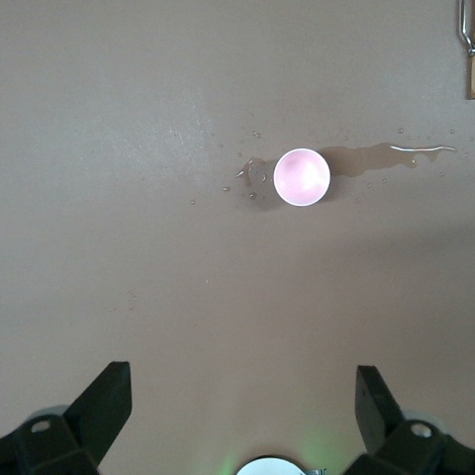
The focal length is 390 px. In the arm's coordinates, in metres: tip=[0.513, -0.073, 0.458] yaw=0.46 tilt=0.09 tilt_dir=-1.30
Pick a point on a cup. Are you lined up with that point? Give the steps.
Cup: pixel (302, 178)
Where the gripper would land: (266, 229)
Gap right in the image ≈ 0.054 m
Gap up in the image ≈ 0.082 m
Image right, in the arm's axes = (cos(yaw), sin(yaw)) = (cos(0.46), sin(0.46)) = (0.896, 0.444)
Image up, in the arm's axes = (-sin(yaw), cos(yaw)) = (-0.444, 0.896)
Move = gap right × image right + gap up × image up = 0.054 × (0.896, 0.444) + 0.082 × (-0.444, 0.896) = (0.012, 0.097) m
Goal = tip + move = (0.513, -0.073) + (0.012, 0.097) = (0.525, 0.024) m
Distance to move = √(0.012² + 0.097²) = 0.098 m
Lined up (within 0.02 m)? 0.098 ≥ 0.02, so no
